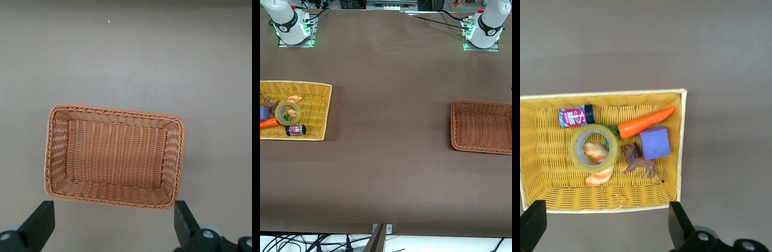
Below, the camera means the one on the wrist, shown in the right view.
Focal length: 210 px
Please check if the fingers are aligned to the tape seen at (575, 149) within 4 centimetres. Write 1 for yes and 0 for no.
0
Find the depth of the tape seen at (575, 149).
47.8 centimetres
